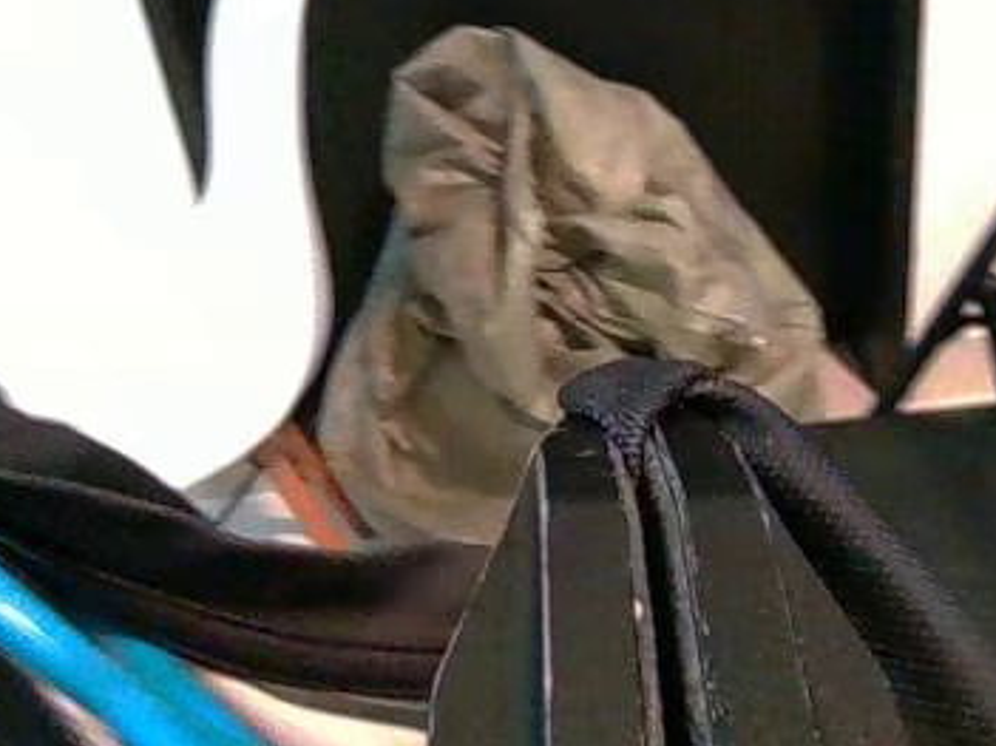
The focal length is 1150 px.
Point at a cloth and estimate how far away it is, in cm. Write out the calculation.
Location: (566, 236)
Edge pixels: (378, 266), (817, 361)
Size in pixels = sqrt((817 - 378)^2 + (361 - 266)^2) = 449 px
Physical size: about 44.5 cm
Distance from the camera = focal length * physical size / size in pixels = 1150 * 44.5 / 449 = 114.0 cm
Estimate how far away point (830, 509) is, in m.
0.104
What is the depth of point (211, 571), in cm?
13.4
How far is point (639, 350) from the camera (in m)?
1.029
